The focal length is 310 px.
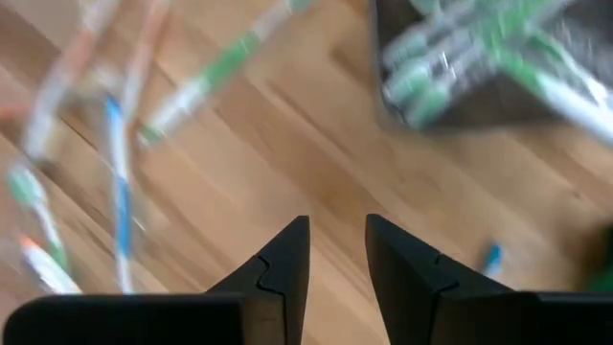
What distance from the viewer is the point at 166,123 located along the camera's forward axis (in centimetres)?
24.3

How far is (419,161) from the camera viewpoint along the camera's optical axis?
23.2 centimetres

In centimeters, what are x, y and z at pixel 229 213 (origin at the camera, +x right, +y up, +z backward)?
(-6.5, -3.2, -24.1)

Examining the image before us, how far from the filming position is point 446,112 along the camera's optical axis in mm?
231

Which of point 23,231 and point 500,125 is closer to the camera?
point 500,125

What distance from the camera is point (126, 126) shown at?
24.7 cm

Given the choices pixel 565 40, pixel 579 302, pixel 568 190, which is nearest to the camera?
pixel 579 302

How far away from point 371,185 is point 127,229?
0.639ft

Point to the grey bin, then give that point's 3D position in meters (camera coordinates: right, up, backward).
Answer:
(479, 66), at (0.098, 0.062, -0.182)

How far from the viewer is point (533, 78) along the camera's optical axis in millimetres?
174

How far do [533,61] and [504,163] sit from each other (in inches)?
3.05

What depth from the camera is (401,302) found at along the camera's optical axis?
7.5 cm

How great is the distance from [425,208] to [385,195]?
3.1 centimetres

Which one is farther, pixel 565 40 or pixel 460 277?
pixel 565 40

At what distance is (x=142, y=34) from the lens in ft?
0.820

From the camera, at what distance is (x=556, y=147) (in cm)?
22.5

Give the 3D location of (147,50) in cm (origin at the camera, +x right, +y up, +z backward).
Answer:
(-13.3, 9.8, -24.9)

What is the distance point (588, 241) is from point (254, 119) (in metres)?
0.261
